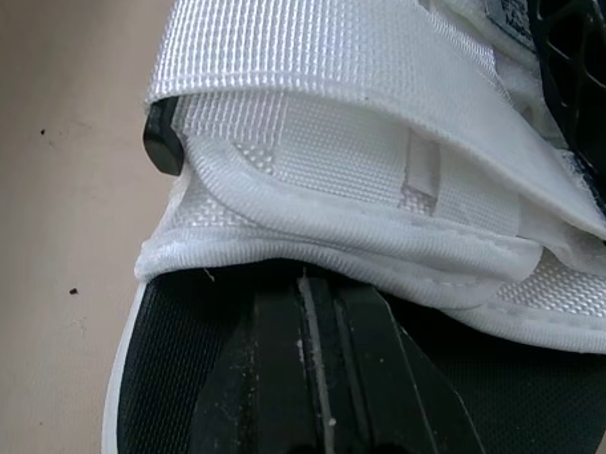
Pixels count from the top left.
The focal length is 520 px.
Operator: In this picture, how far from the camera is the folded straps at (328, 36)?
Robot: In camera coordinates, the folded straps at (328, 36) have a depth of 75 mm.
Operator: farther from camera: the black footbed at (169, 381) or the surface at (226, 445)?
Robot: Measured from the camera, the farther of the black footbed at (169, 381) and the surface at (226, 445) is the black footbed at (169, 381).
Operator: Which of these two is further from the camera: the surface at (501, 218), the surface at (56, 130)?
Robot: Of the surface at (501, 218) and the surface at (56, 130), the camera is farther from the surface at (56, 130).
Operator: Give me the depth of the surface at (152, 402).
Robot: The distance from the camera to the surface at (152, 402) comes out to 84 mm.
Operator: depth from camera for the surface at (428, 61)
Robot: The surface at (428, 61) sits 85 mm from the camera.
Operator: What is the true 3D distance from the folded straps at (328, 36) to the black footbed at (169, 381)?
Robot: The distance of the folded straps at (328, 36) from the black footbed at (169, 381) is about 60 mm.
